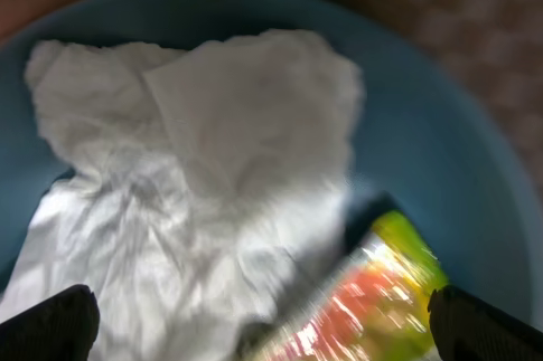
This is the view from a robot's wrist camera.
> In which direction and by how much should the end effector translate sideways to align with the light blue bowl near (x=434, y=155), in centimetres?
I'd say 5.4 centimetres to the right.
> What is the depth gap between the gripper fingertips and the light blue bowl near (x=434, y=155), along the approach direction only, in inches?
Something like 1.3 inches.
